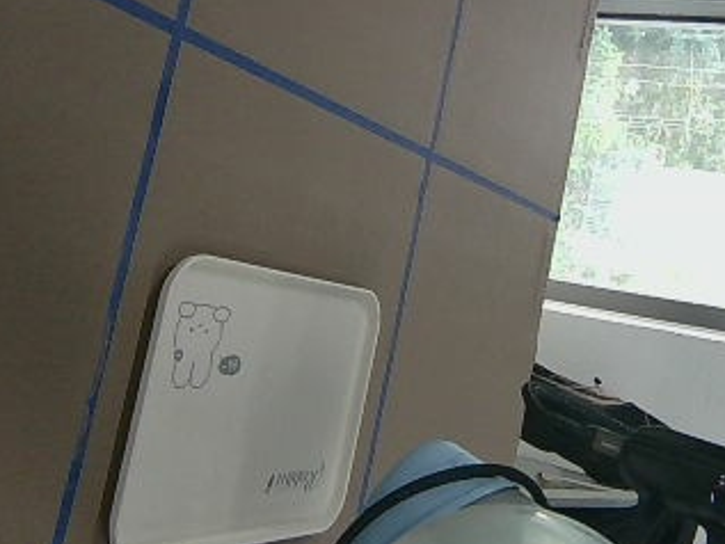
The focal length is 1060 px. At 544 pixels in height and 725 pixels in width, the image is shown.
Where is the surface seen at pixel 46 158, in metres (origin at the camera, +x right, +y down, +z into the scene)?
(-0.192, -0.069, 0.654)

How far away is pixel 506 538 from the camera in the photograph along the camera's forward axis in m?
0.21

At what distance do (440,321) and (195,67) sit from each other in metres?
0.50

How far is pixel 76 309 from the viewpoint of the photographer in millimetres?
697

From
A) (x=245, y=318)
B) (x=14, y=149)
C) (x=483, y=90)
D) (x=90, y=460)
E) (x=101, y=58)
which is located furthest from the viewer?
(x=483, y=90)

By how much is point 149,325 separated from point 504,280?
0.62 m

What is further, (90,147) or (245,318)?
(245,318)

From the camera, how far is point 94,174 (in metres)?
0.69

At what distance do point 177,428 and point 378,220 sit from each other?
0.30 meters

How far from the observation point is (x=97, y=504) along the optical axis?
74.6 cm

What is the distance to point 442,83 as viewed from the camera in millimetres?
1077

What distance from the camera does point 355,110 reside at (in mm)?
945

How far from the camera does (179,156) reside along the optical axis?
75.4 centimetres

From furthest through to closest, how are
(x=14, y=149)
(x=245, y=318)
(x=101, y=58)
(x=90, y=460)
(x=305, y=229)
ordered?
(x=305, y=229) → (x=245, y=318) → (x=90, y=460) → (x=101, y=58) → (x=14, y=149)

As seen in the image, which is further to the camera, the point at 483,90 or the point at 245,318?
the point at 483,90

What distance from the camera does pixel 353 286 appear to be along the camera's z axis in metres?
0.99

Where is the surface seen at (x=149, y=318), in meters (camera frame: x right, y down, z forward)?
(-0.148, 0.032, 0.757)

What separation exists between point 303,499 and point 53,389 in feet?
1.09

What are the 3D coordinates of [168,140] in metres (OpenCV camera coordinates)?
(-0.135, -0.092, 0.742)

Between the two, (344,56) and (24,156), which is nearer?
(24,156)

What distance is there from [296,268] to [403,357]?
237mm

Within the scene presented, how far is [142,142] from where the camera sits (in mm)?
720

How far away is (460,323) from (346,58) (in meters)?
0.40
